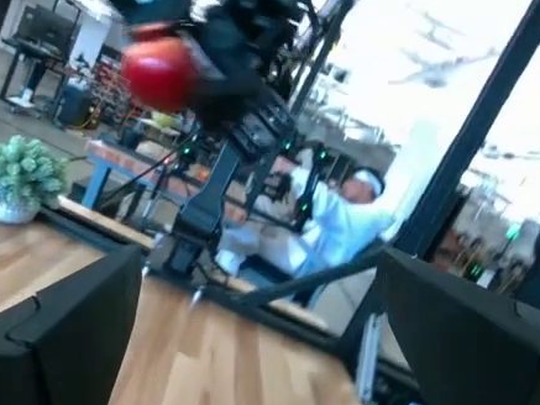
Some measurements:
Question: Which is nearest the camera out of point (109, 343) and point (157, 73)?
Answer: The closer one is point (109, 343).

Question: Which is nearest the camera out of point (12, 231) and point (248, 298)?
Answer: The closer one is point (12, 231).

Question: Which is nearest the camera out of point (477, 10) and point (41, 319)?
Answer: The closer one is point (41, 319).

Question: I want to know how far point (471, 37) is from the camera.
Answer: The depth is 377 centimeters.

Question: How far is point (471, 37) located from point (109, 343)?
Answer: They're about 437 centimeters apart.

